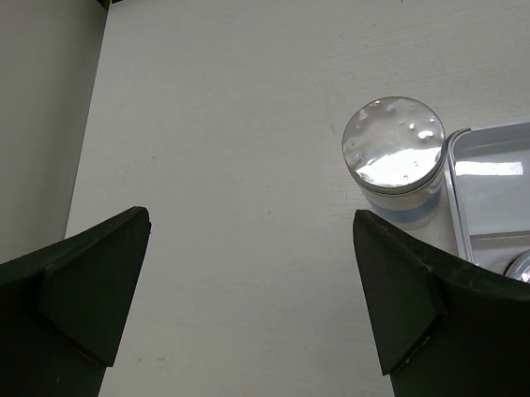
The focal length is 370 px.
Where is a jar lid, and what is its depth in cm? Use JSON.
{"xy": [393, 139], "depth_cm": 21.0}
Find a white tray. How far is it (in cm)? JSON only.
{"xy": [507, 171], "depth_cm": 30.7}
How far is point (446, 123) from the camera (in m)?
0.34
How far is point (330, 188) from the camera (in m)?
0.37
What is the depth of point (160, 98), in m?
0.50
